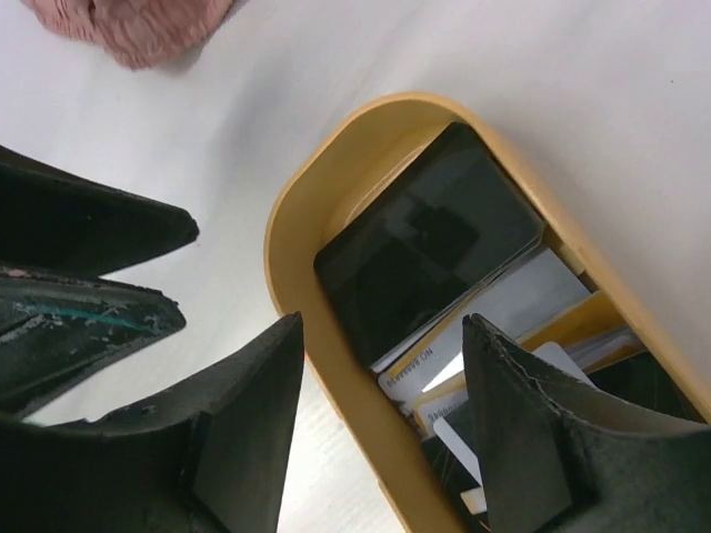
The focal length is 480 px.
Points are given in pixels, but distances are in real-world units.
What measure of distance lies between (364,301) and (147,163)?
0.186 meters

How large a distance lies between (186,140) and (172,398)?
0.223m

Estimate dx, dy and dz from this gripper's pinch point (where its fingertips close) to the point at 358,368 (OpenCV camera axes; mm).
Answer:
(-7, 23, 39)

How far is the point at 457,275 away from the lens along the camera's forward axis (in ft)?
0.535

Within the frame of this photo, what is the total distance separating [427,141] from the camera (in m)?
0.176

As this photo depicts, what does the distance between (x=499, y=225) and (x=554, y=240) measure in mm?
18

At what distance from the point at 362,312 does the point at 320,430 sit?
8.0cm

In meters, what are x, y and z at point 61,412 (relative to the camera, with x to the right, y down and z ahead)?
(-0.215, 0.107, 0.365)

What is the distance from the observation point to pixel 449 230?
0.543 ft

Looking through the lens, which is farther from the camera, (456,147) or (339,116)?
(339,116)

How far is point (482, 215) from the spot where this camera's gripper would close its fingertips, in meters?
0.049

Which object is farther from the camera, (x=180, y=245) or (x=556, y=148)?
(x=180, y=245)

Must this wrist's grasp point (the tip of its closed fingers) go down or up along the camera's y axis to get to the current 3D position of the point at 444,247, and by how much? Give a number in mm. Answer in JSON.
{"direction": "up", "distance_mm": 24}

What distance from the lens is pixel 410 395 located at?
18.3 centimetres

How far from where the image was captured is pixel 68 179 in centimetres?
18.2

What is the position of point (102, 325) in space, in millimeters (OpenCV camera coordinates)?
(-73, 17, 143)

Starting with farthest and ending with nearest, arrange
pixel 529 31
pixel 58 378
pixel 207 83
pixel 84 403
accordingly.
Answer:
pixel 84 403 → pixel 207 83 → pixel 529 31 → pixel 58 378

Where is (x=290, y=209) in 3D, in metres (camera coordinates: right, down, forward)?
(-0.024, -0.022, 0.185)

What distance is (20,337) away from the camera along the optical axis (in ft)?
0.451

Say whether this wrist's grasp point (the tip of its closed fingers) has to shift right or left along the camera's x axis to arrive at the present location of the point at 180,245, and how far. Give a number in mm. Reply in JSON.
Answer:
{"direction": "left", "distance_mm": 80}

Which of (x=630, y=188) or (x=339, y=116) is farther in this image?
(x=339, y=116)

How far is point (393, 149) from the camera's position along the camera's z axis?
0.590 feet

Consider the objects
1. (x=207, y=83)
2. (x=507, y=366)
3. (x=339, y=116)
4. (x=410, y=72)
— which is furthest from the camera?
(x=207, y=83)

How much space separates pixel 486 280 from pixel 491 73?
8.1 centimetres

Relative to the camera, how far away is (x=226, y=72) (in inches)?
10.11

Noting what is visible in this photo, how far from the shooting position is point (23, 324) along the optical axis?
0.446 ft

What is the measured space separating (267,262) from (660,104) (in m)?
0.148
